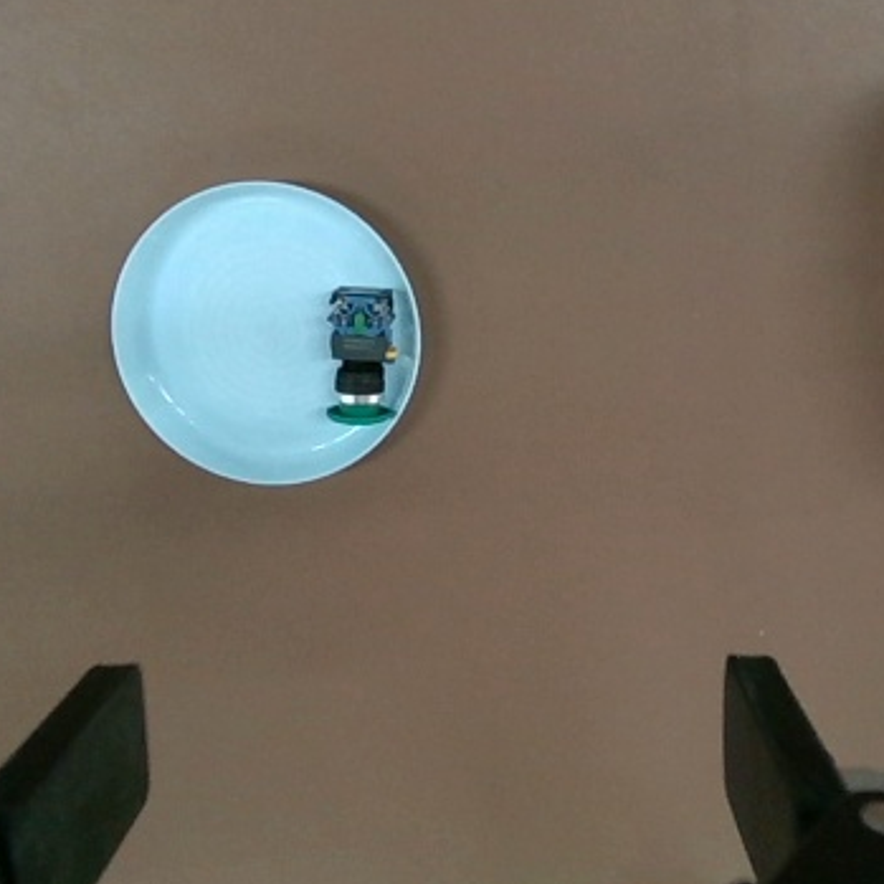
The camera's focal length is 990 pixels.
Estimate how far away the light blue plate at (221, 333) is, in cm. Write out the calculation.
Physical span ≈ 18.2 cm
Edge pixels: (267, 183), (267, 482)
Span in pixels = 482 - 183 = 299 px
Distance from the camera = focal length × physical span / span in pixels = 990 × 18.2 / 299 = 60.3 cm
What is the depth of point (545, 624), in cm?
63.0
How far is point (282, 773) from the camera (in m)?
0.66
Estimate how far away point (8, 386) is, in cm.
61.0
